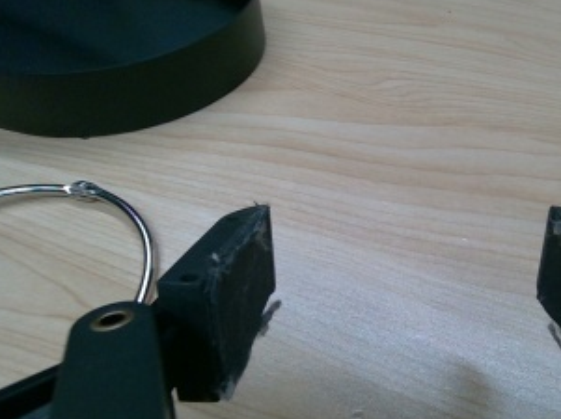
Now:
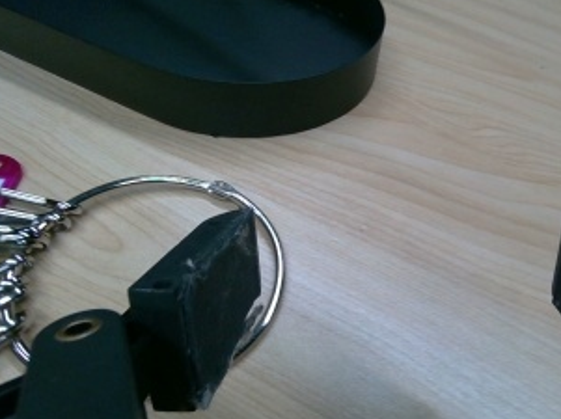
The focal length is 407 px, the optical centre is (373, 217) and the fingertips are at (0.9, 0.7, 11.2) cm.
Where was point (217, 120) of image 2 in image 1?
[84, 117]
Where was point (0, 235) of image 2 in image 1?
out of view
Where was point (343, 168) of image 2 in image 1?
[228, 146]
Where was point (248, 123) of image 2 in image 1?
[122, 115]
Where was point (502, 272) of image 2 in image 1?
[405, 222]
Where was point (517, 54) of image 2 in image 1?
[420, 3]
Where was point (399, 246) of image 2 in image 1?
[288, 215]
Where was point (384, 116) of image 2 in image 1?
[275, 87]
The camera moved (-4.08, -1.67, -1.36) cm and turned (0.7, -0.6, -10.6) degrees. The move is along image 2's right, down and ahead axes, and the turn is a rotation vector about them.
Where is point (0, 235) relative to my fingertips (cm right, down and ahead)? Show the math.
Same point in image 1: out of view, so can't triangulate
Estimated depth ≈ 13.2 cm
Right of the camera = (x - centre x) * depth / focal length = (0 - 373) * 13.2 / 407 = -12.1 cm
Down from the camera = (y - centre y) * depth / focal length = (235 - 217) * 13.2 / 407 = 0.6 cm
From the fingertips = (right, down, depth) - fingertips = (-12.1, 0.6, 13.2) - (0.9, 0.7, 11.2) = (-13.0, -0.1, 2.0) cm
Between the fingers? no
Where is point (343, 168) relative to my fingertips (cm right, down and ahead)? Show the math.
Same point in image 1: (228, 146)
Lens distortion: small
Corrected for the turn = (228, 146) rotated by (-0.7, 0.6, 10.6) degrees = (248, 126)
Disparity in x = 248 - 343 = -95 px
Pixels from centre = 248 - 373 = -125 px
Depth = (focal length * move right - pixels from centre * move ahead) / disparity = (407 * (-4.08) - (-125) * (-1.36)) / (-95) = (-1660.56 - 170) / (-95) = -1830.56 / (-95) = 19.3 cm
Right of the camera = (x - centre x) * depth / focal length = (343 - 373) * 19.3 / 407 = -1.4 cm
Down from the camera = (y - centre y) * depth / focal length = (168 - 217) * 19.3 / 407 = -2.3 cm
From the fingertips = (right, down, depth) - fingertips = (-1.4, -2.3, 19.3) - (0.9, 0.7, 11.2) = (-2.3, -3.0, 8.1) cm
Between the fingers? no
